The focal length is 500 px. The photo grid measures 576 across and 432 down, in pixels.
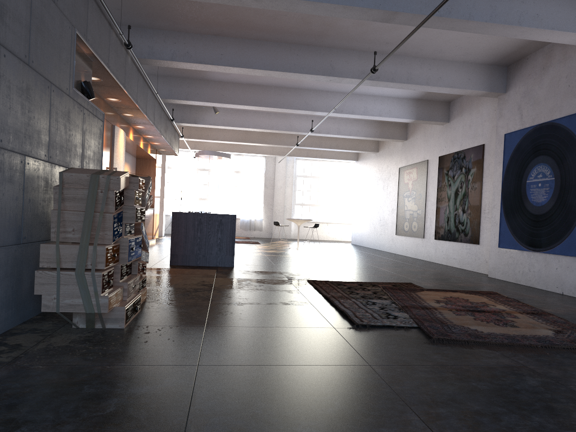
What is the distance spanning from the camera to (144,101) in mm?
9009

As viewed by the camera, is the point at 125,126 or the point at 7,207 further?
the point at 125,126

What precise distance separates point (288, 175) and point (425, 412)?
20.9 metres

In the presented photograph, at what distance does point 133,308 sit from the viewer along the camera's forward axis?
4294mm

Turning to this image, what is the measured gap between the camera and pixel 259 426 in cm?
223

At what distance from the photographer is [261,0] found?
5.83 m

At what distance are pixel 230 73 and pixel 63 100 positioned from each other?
6328mm

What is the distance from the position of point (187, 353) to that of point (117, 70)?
16.3ft

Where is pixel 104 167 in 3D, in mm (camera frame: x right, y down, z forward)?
(-3434, -991, 8371)

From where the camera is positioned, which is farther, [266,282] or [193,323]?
[266,282]

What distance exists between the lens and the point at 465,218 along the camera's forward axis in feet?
36.5

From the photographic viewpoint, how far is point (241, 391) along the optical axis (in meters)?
2.67

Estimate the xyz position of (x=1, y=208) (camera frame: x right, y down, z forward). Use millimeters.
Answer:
(-2179, -127, 3532)

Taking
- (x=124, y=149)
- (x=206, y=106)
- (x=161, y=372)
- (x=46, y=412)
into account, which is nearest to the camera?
(x=46, y=412)

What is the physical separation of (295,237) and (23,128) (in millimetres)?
19590

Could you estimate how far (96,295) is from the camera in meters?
3.70

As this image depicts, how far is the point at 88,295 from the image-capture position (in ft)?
12.1

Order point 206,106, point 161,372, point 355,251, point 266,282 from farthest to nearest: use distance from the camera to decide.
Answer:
point 355,251 → point 206,106 → point 266,282 → point 161,372

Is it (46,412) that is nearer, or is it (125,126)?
(46,412)

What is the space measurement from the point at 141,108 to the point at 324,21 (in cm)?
356

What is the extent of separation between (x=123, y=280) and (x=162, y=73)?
7755 mm

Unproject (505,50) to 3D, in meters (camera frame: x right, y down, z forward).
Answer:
(3.33, -3.00, 8.46)

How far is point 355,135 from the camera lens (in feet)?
48.6
